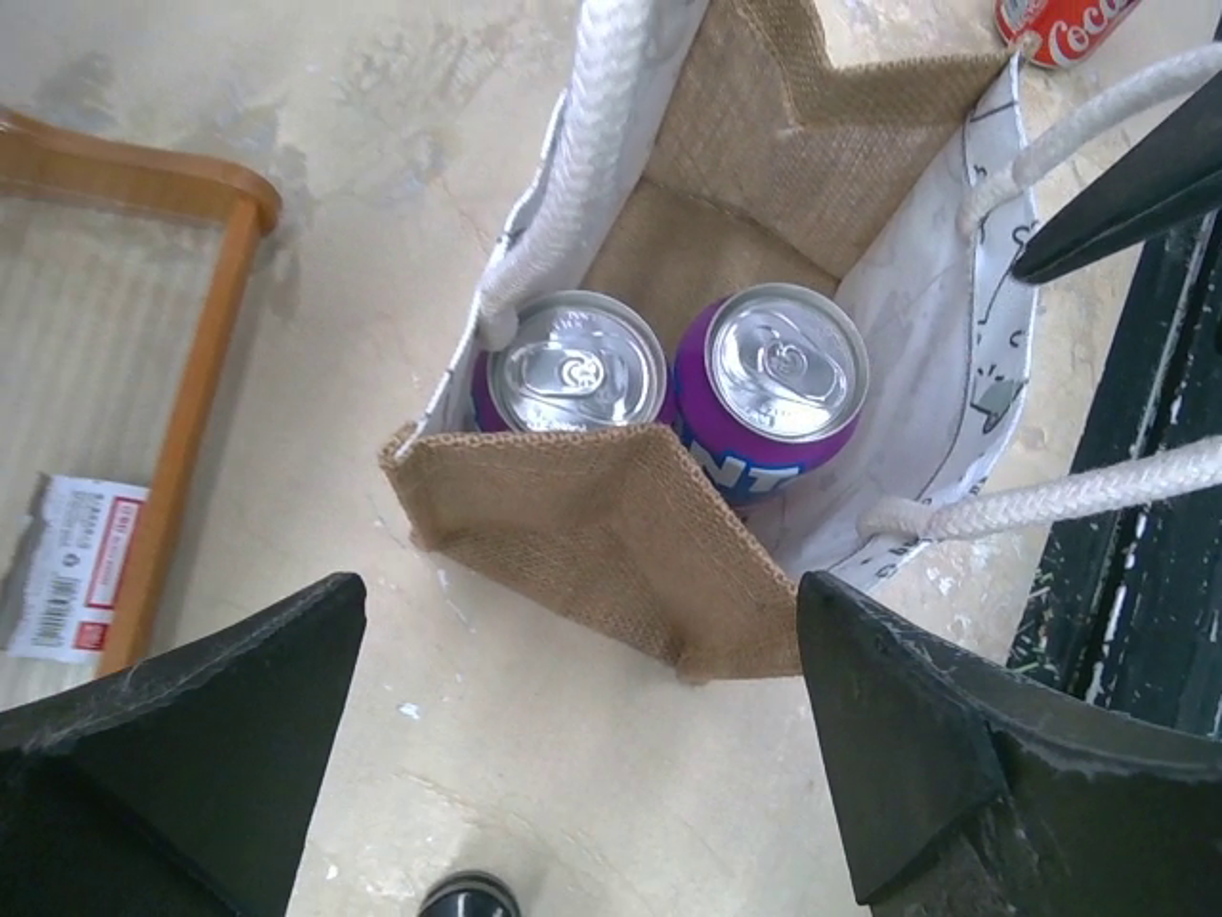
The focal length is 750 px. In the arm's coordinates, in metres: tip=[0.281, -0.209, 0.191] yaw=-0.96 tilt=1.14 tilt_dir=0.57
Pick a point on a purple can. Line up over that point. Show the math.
Purple can: at (770, 363)
Where the gripper would land: (562, 648)
Offset right in the picture ≈ 0.062 m
Offset up in the picture ≈ 0.080 m
Picture right, in the arm's axes = (cos(yaw), sin(yaw)) = (cos(-0.96), sin(-0.96)) = (0.574, -0.819)
Picture up, in the arm's axes = (-sin(yaw), cos(yaw)) = (0.819, 0.574)
Move = offset right × picture right + offset up × picture up = 0.062 × (0.574, -0.819) + 0.080 × (0.819, 0.574) = (0.101, -0.005) m
Target = tip + move = (0.281, -0.209) + (0.101, -0.005) = (0.382, -0.214) m
Length of the move = √(0.101² + (-0.005)²) = 0.101 m
Lined up to begin with (within 0.02 m)? 0.101 ≥ 0.02, so no
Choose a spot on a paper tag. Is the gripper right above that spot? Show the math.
Paper tag: at (86, 516)
Where the gripper would land: (562, 648)
Offset right in the picture ≈ -0.183 m
Offset up in the picture ≈ 0.047 m
Picture right, in the arm's axes = (cos(yaw), sin(yaw)) = (cos(-0.96), sin(-0.96)) = (0.574, -0.819)
Picture up, in the arm's axes = (-sin(yaw), cos(yaw)) = (0.819, 0.574)
Move = offset right × picture right + offset up × picture up = -0.183 × (0.574, -0.819) + 0.047 × (0.819, 0.574) = (-0.067, 0.177) m
Target = tip + move = (0.281, -0.209) + (-0.067, 0.177) = (0.214, -0.032) m
Length of the move = √((-0.067)² + 0.177²) = 0.189 m
Lined up (within 0.02 m)? 0.189 ≥ 0.02, so no
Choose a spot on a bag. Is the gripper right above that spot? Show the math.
Bag: at (718, 163)
Where the gripper would land: (562, 648)
Offset right in the picture ≈ 0.062 m
Offset up in the picture ≈ 0.197 m
Picture right, in the arm's axes = (cos(yaw), sin(yaw)) = (cos(-0.96), sin(-0.96)) = (0.574, -0.819)
Picture up, in the arm's axes = (-sin(yaw), cos(yaw)) = (0.819, 0.574)
Move = offset right × picture right + offset up × picture up = 0.062 × (0.574, -0.819) + 0.197 × (0.819, 0.574) = (0.197, 0.062) m
Target = tip + move = (0.281, -0.209) + (0.197, 0.062) = (0.478, -0.147) m
Length of the move = √(0.197² + 0.062²) = 0.207 m
Lined up (within 0.02 m)? 0.207 ≥ 0.02, so no
